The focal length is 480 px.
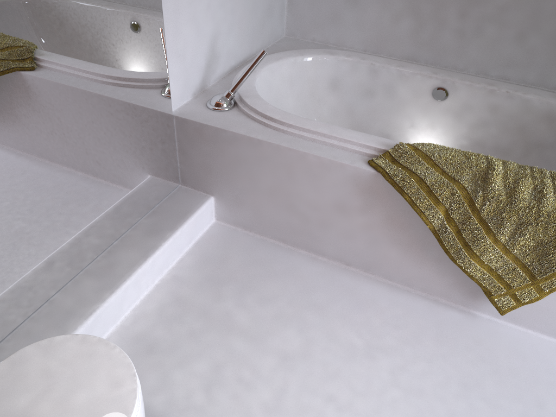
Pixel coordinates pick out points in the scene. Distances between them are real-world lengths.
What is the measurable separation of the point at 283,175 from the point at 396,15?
1100 mm

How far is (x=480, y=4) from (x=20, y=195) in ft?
6.47

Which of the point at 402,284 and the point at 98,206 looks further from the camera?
the point at 402,284

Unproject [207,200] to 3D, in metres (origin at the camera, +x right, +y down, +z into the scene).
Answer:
(-0.29, -0.03, 1.95)

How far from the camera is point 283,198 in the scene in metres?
1.81

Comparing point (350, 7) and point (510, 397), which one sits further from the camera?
point (350, 7)

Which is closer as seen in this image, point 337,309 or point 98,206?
point 98,206

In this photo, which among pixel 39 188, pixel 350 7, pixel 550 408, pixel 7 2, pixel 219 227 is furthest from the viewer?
pixel 350 7

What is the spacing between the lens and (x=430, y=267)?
169 centimetres

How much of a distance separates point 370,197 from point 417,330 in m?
0.48

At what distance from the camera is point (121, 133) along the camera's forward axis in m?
1.58

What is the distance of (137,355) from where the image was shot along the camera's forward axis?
1509mm

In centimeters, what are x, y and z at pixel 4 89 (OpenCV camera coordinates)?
(-65, -28, 115)

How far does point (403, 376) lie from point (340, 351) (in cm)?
21

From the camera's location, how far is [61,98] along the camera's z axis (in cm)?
131

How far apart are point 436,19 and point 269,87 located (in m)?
0.83

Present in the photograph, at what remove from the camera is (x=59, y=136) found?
134 cm

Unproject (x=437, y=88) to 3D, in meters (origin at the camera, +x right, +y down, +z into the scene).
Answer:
(0.72, -0.54, 2.18)

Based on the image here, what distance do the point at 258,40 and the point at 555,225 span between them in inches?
61.2

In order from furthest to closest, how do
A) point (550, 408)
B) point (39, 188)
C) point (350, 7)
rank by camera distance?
point (350, 7) > point (550, 408) > point (39, 188)

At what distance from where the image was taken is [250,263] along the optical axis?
6.08 feet

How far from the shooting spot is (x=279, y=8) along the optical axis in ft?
7.99

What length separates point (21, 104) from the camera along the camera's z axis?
1200 millimetres
